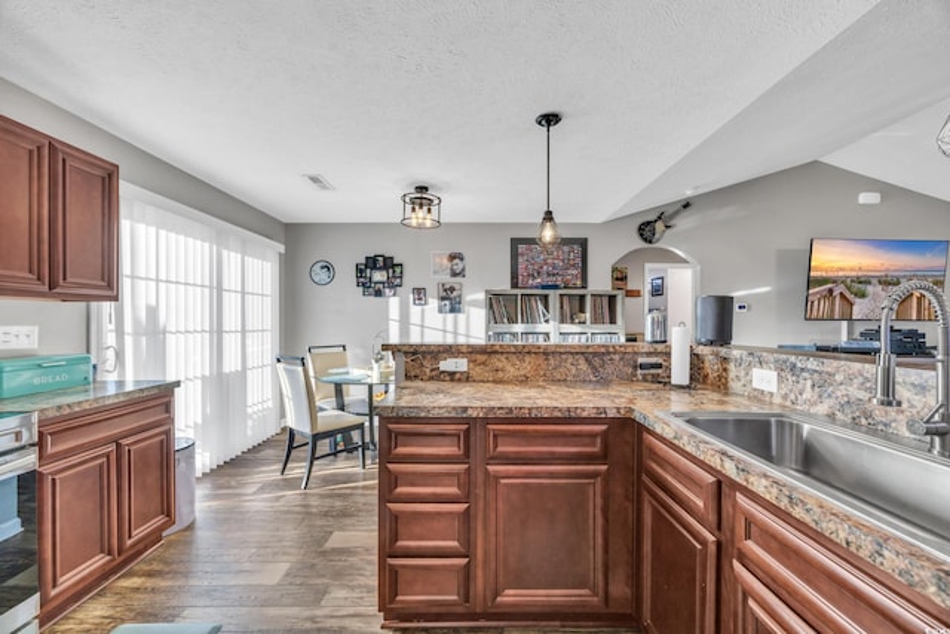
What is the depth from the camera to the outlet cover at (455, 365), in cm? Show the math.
Opposite edges: (438, 365), (468, 365)
Real size across the line of sight ≈ 15.4 cm
Apparent size = 468 - 438 = 30 px
Focal length ≈ 430 px
Depth = focal length × real size / apparent size = 430 × 15.4 / 30 = 220.7 cm
